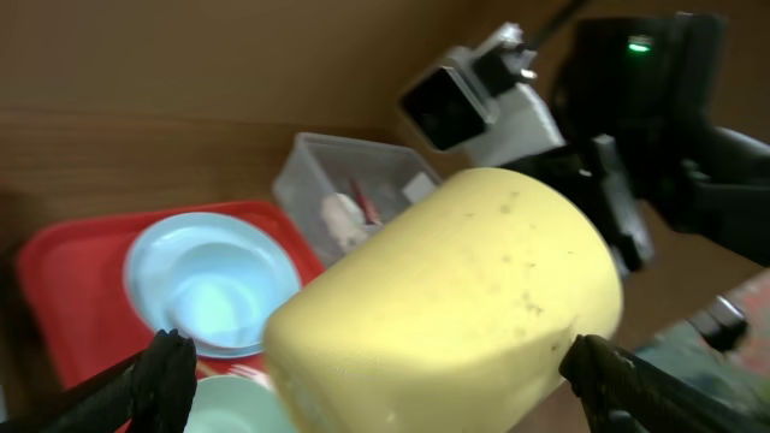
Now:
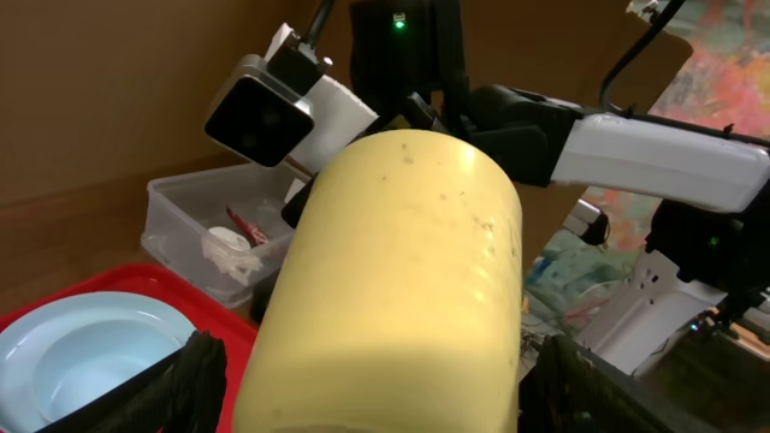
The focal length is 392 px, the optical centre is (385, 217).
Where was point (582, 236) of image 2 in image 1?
[707, 335]
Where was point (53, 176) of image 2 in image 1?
[225, 105]
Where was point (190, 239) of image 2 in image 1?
[314, 197]
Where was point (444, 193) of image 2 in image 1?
moved
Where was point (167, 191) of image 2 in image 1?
[313, 147]
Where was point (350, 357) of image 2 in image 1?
moved
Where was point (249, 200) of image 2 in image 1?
[373, 179]
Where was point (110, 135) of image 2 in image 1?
[279, 83]
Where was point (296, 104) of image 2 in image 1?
moved
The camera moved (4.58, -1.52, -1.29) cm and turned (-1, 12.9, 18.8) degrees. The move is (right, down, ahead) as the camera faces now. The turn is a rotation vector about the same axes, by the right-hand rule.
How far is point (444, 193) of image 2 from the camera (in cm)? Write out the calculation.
In image 1: it moved, so can't triangulate
Estimated depth ≈ 9.4 cm
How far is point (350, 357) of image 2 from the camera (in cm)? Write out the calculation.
In image 1: it moved, so can't triangulate
Estimated depth ≈ 6.7 cm
